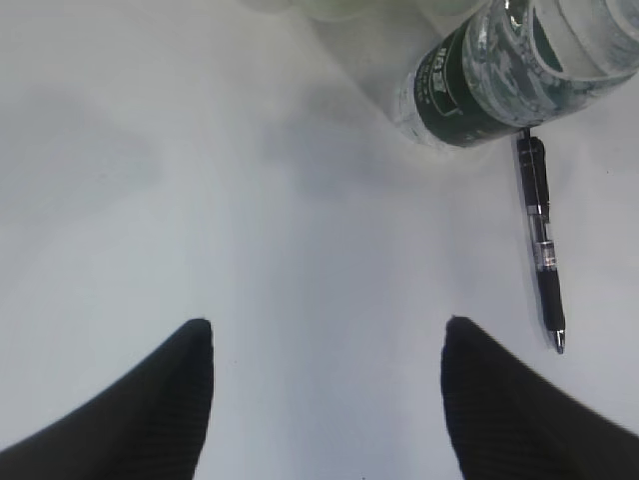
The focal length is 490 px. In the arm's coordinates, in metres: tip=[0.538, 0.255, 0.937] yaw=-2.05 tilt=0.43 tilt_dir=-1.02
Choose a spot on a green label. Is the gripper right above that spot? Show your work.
Green label: pixel (449, 110)
Spot straight below the gripper: (260, 278)
Offset right in the picture ≈ 0.086 m
Offset up in the picture ≈ 0.088 m
Picture right, in the arm's axes = (cos(yaw), sin(yaw)) = (cos(-2.05), sin(-2.05)) = (-0.461, -0.887)
Picture up, in the arm's axes = (-sin(yaw), cos(yaw)) = (0.887, -0.461)
Move = offset right × picture right + offset up × picture up = 0.086 × (-0.461, -0.887) + 0.088 × (0.887, -0.461) = (0.038, -0.117) m
Target = tip + move = (0.538, 0.255) + (0.038, -0.117) = (0.576, 0.138) m
Distance to move = √(0.038² + (-0.117)²) = 0.123 m
Lined up (within 0.02 m)? 0.123 ≥ 0.02, so no
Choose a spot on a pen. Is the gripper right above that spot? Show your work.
Pen: pixel (531, 150)
Spot straight below the gripper: (260, 278)
Offset right in the picture ≈ 0.167 m
Offset up in the picture ≈ 0.078 m
Picture right, in the arm's axes = (cos(yaw), sin(yaw)) = (cos(-2.05), sin(-2.05)) = (-0.461, -0.887)
Picture up, in the arm's axes = (-sin(yaw), cos(yaw)) = (0.887, -0.461)
Move = offset right × picture right + offset up × picture up = 0.167 × (-0.461, -0.887) + 0.078 × (0.887, -0.461) = (-0.008, -0.184) m
Target = tip + move = (0.538, 0.255) + (-0.008, -0.184) = (0.530, 0.071) m
Distance to move = √((-0.008)² + (-0.184)²) = 0.184 m
Lined up (within 0.02 m)? 0.184 ≥ 0.02, so no
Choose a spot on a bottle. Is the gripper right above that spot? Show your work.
Bottle: pixel (529, 62)
Spot straight below the gripper: (260, 278)
Offset right in the picture ≈ 0.088 m
Offset up in the picture ≈ 0.093 m
Picture right, in the arm's axes = (cos(yaw), sin(yaw)) = (cos(-2.05), sin(-2.05)) = (-0.461, -0.887)
Picture up, in the arm's axes = (-sin(yaw), cos(yaw)) = (0.887, -0.461)
Move = offset right × picture right + offset up × picture up = 0.088 × (-0.461, -0.887) + 0.093 × (0.887, -0.461) = (0.042, -0.121) m
Target = tip + move = (0.538, 0.255) + (0.042, -0.121) = (0.580, 0.134) m
Distance to move = √(0.042² + (-0.121)²) = 0.128 m
Lined up (within 0.02 m)? 0.128 ≥ 0.02, so no
